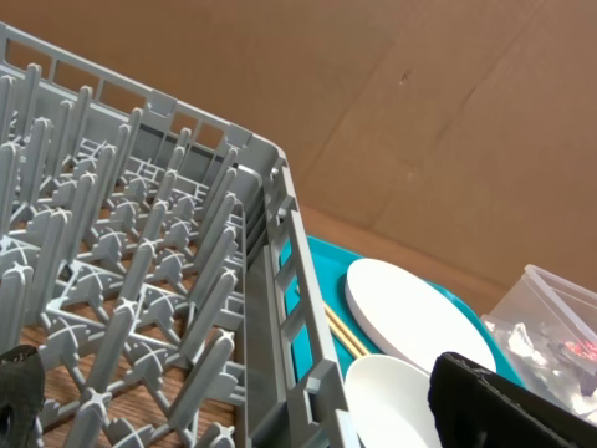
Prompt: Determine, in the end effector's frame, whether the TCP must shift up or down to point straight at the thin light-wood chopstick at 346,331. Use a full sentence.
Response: In the gripper's frame, pointing straight at the thin light-wood chopstick at 346,331 requires the gripper to move down.

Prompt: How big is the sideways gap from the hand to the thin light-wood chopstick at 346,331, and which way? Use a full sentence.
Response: The side offset from the fingertips to the thin light-wood chopstick at 346,331 works out to 10 centimeters right.

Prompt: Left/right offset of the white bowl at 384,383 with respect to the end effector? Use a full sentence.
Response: The lateral shift required before the jaws line up with the white bowl at 384,383 is 12 centimeters right.

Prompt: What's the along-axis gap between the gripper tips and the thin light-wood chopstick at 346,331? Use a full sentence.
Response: Depth-wise, along the approach, the thin light-wood chopstick at 346,331 lies in front of the fingers by 24 centimeters.

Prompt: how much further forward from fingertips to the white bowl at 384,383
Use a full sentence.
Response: Looking down the gripper's axis, the fingertips are behind the white bowl at 384,383 by 17 centimeters.

